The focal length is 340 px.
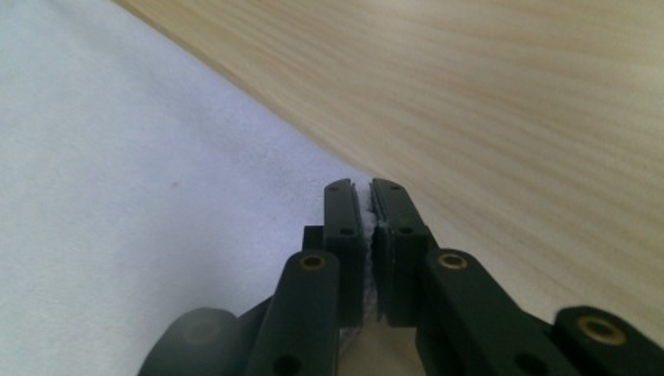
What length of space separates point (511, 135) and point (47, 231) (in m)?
0.213

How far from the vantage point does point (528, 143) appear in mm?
129

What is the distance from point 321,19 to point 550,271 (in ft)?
0.526

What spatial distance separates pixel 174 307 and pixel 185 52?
14.4cm

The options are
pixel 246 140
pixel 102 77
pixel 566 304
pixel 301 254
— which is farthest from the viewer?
pixel 102 77

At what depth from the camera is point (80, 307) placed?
0.435 feet

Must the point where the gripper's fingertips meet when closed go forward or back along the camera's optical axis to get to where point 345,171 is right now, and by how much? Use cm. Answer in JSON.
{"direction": "forward", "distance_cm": 2.2}

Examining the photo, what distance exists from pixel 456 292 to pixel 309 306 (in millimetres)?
27

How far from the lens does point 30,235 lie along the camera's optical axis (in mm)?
163

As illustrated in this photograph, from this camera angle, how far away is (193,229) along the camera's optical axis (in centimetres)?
14.0

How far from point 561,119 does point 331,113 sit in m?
0.093

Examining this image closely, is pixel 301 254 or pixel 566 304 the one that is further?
pixel 566 304

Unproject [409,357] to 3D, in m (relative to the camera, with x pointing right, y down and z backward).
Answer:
(0.023, 0.049, -0.098)

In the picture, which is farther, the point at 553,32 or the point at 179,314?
the point at 553,32

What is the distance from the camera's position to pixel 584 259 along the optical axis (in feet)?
0.359

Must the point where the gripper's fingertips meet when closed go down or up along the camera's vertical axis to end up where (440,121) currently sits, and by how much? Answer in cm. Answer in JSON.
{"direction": "up", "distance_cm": 3.4}

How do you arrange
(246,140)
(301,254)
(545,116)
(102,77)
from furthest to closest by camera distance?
(102,77)
(246,140)
(545,116)
(301,254)

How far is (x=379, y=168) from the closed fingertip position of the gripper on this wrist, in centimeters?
3.3

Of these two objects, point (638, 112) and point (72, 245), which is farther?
point (72, 245)

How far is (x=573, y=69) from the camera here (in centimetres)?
13.6

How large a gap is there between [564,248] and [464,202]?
0.035m

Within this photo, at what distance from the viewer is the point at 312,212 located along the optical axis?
0.129 m

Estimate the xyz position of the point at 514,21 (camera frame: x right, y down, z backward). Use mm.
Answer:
(83, -75, -152)

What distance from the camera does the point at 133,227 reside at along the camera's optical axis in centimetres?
15.0

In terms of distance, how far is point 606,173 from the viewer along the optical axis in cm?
11.8

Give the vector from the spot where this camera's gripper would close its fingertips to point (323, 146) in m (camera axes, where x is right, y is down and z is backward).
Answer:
(-0.012, -0.024, -0.033)

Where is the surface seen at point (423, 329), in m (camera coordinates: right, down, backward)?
(0.021, 0.032, -0.076)
